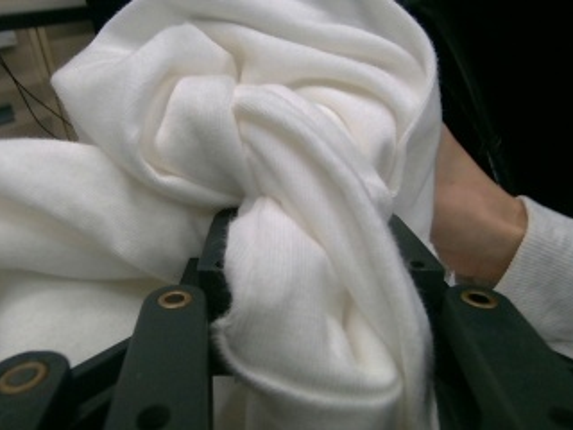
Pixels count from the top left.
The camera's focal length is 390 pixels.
Which is nearer to us in this shot, the surface at (355, 359) or the surface at (384, 156)?
=> the surface at (355, 359)
Which one is less deep in the scene, the surface at (375, 337) or the surface at (188, 226)?
=> the surface at (375, 337)
Tell me the distance from the camera to the surface at (389, 271).
=> 8 cm
From this vantage point, how far off is the surface at (283, 120)?
=> 9 cm
From this vantage point, how far off is the surface at (351, 298)?
=> 8 cm
